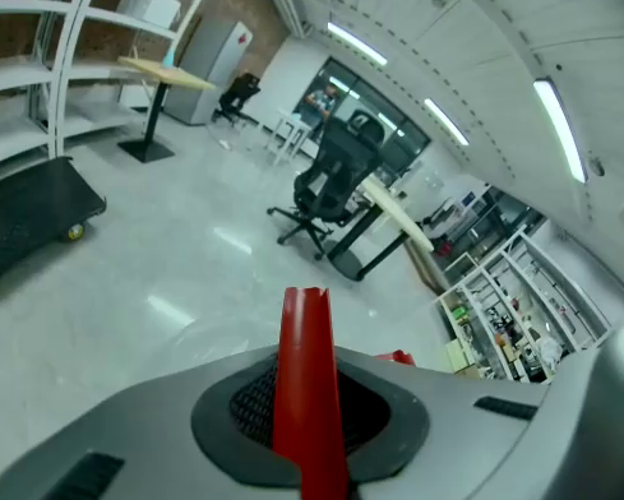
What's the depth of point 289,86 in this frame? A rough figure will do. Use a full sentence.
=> In this image, the depth of point 289,86 is roughly 168 in.
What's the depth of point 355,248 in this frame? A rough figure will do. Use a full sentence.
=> In this image, the depth of point 355,248 is roughly 103 in.
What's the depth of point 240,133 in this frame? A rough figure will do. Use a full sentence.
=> In this image, the depth of point 240,133 is roughly 129 in.
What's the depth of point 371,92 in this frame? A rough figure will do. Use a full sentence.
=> In this image, the depth of point 371,92 is roughly 172 in.
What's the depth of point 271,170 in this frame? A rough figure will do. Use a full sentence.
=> In this image, the depth of point 271,170 is roughly 109 in.
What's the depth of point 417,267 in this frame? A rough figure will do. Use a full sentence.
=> In this image, the depth of point 417,267 is roughly 157 in.
